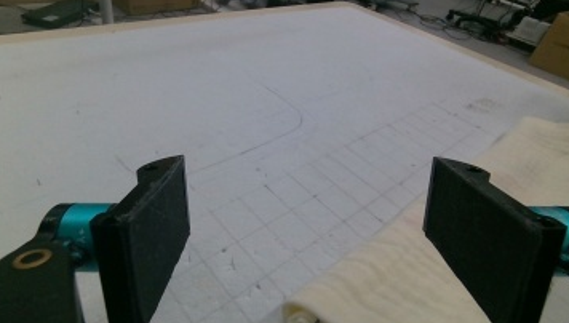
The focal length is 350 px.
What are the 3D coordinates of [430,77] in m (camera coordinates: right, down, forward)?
(0.165, -0.095, 0.395)

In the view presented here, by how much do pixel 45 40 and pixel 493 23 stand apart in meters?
3.60

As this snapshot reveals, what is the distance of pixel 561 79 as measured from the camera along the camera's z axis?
2.54 meters

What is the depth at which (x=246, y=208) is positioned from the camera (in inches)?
7.60

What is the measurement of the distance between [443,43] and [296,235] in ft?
1.49

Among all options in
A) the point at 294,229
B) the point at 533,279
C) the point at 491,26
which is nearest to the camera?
the point at 533,279

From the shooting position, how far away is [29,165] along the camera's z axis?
189 millimetres

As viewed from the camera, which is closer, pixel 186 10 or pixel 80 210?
pixel 80 210

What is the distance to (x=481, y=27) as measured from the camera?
3140mm

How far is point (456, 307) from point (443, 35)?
310.6cm

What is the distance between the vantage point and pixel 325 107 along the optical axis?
297 mm

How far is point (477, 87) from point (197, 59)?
311 mm

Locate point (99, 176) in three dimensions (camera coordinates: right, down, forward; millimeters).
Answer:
(-105, 9, 192)

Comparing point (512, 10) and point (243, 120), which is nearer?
point (243, 120)

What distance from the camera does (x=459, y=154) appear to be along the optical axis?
276 millimetres

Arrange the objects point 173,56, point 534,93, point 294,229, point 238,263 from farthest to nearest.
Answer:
point 534,93 → point 173,56 → point 294,229 → point 238,263

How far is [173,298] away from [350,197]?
0.12m

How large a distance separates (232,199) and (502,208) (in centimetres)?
14.6

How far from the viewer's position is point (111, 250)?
64mm

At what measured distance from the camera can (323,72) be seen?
1.165 feet

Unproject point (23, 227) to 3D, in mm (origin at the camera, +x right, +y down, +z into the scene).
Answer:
(-124, 32, 159)

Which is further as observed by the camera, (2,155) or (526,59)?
(526,59)

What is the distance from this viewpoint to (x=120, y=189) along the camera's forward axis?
18.7 centimetres
